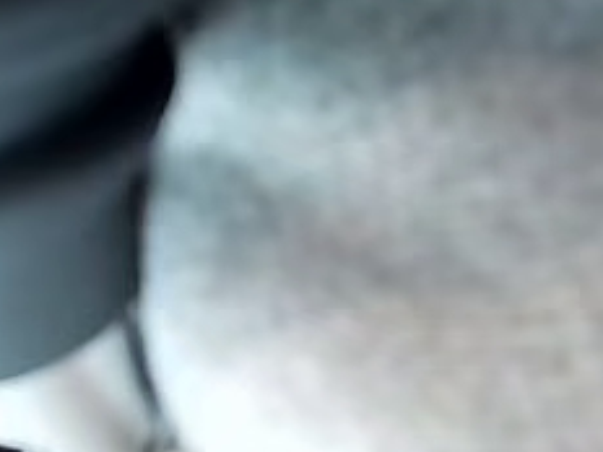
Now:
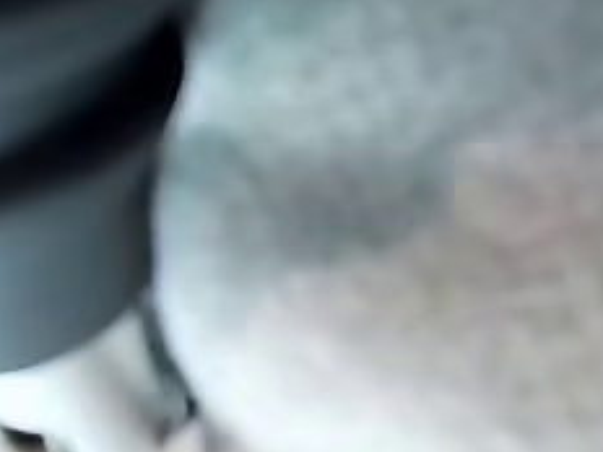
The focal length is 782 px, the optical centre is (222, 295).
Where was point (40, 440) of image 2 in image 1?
on the gripper
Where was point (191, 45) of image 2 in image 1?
moved
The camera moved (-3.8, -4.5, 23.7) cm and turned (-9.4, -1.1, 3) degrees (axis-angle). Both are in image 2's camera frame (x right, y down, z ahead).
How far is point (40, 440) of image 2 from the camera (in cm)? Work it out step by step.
In image 1: it moves with the camera, so can't triangulate
Estimated depth ≈ 9.9 cm
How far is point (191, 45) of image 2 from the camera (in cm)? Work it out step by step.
In image 1: it moved, so can't triangulate
Estimated depth ≈ 6.3 cm
